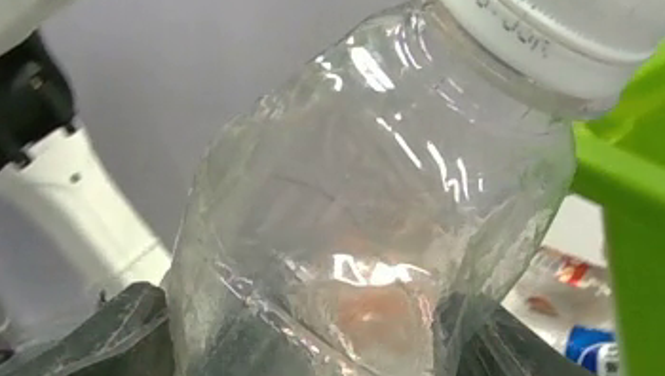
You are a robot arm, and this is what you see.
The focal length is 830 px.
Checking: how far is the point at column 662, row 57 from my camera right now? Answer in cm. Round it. The point at column 662, row 57 sits about 39 centimetres away.
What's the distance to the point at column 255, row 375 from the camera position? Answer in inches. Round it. The depth is 4 inches.
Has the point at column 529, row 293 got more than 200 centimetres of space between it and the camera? No.
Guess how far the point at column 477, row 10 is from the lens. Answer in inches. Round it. It's 4 inches away.
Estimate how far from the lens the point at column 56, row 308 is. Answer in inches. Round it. The depth is 36 inches.
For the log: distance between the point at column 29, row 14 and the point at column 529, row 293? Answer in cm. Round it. I'd say 52 centimetres.
